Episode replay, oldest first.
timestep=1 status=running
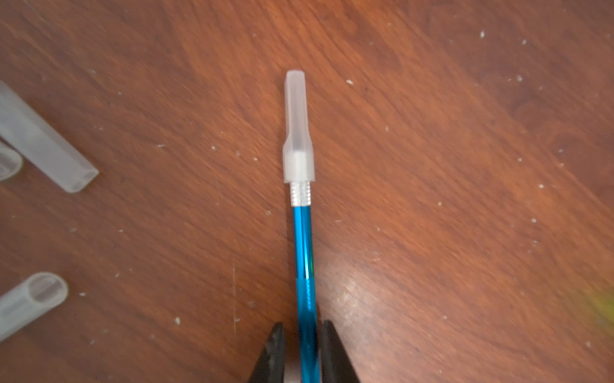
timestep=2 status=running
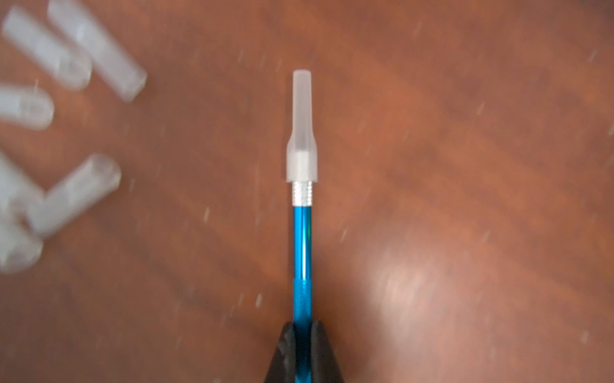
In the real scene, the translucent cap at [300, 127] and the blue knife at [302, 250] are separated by 48mm, point to point.
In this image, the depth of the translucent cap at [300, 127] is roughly 98mm.
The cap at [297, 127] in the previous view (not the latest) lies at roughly 98mm from the camera.
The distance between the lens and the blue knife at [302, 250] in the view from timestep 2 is 94mm.
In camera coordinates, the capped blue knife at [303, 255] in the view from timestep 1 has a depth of 90mm.
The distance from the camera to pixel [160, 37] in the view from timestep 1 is 99mm.
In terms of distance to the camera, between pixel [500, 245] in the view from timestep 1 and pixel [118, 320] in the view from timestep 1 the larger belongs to pixel [500, 245] in the view from timestep 1.
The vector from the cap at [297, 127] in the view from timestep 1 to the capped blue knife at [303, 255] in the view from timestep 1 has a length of 49mm.
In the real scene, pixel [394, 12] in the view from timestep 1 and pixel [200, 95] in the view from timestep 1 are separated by 99mm, point to point.
